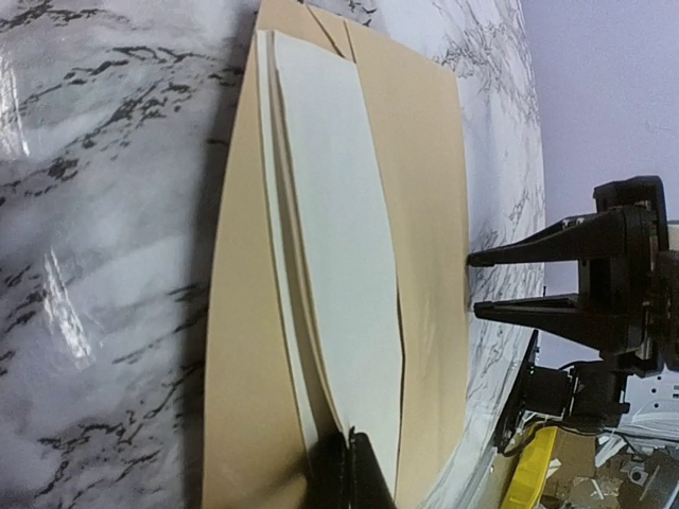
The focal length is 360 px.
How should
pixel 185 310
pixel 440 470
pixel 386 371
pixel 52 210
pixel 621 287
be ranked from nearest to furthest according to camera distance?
pixel 52 210 → pixel 185 310 → pixel 386 371 → pixel 621 287 → pixel 440 470

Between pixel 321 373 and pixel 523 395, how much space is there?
410 millimetres

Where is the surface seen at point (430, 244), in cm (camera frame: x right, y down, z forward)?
(3.3, -0.7, 13.8)

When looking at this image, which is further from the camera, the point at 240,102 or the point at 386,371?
the point at 386,371

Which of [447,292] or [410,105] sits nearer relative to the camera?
[410,105]

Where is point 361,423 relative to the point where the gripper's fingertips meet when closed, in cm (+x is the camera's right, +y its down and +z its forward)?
(0.4, -0.2, 1.3)

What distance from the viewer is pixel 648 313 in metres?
0.132

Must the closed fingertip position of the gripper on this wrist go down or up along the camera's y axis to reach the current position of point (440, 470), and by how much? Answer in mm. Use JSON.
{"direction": "down", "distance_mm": 73}

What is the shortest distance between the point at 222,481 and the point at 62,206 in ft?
0.210

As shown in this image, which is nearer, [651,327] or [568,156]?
[651,327]

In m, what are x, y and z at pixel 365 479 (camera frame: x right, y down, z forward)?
(0.004, 0.047, 0.068)

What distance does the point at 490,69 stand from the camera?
0.212 metres

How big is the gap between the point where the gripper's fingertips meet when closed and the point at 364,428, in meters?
0.016

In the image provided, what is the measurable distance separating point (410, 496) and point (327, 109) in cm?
17.6

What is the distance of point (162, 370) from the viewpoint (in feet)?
0.190

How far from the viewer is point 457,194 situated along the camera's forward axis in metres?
0.163

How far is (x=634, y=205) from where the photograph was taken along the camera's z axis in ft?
0.465

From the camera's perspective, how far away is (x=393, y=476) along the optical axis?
13.3 cm

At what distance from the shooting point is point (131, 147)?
0.165 ft

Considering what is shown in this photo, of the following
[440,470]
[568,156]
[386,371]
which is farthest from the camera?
[568,156]

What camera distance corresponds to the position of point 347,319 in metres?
0.096

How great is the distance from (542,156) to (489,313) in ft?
1.201

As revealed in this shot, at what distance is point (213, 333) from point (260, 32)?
6.4 centimetres

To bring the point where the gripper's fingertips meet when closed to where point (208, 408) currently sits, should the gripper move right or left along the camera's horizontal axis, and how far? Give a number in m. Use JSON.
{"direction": "left", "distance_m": 0.028}

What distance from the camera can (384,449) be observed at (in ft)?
0.399

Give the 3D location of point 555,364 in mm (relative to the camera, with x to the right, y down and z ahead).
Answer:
(400, 196, 588)

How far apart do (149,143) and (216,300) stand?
0.031 metres
